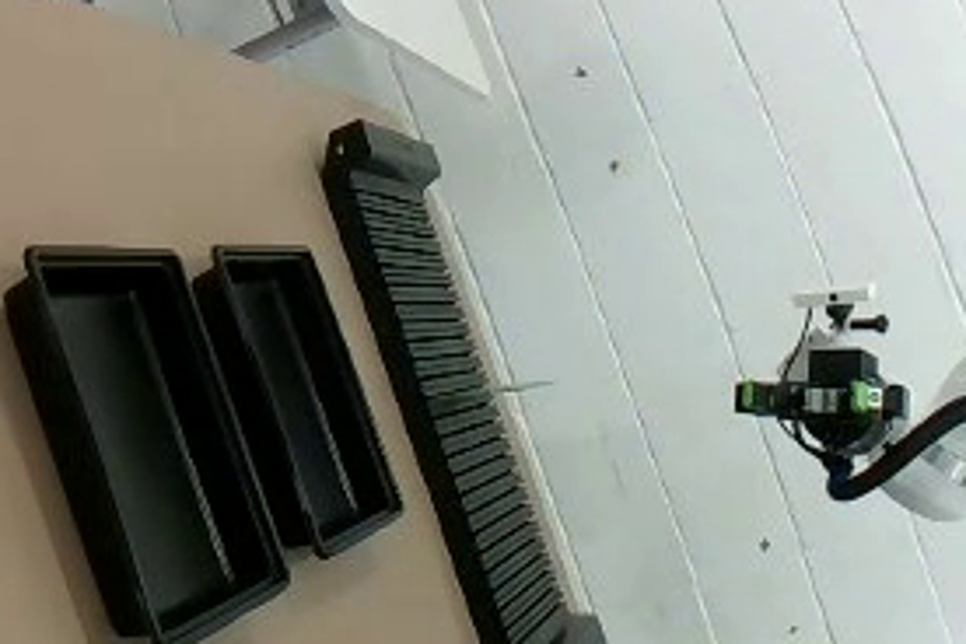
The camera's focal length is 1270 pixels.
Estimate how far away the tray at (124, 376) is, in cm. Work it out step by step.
Physical size ≈ 18.9 cm
Opposite edges: (79, 251), (211, 631)
Apparent size = sqrt((211 - 79)^2 + (631 - 251)^2) = 402 px
Distance from the camera = focal length * physical size / apparent size = 1270 * 18.9 / 402 = 59.7 cm
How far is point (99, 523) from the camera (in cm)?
55.1
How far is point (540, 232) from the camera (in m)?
2.18
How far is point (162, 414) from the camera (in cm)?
65.0
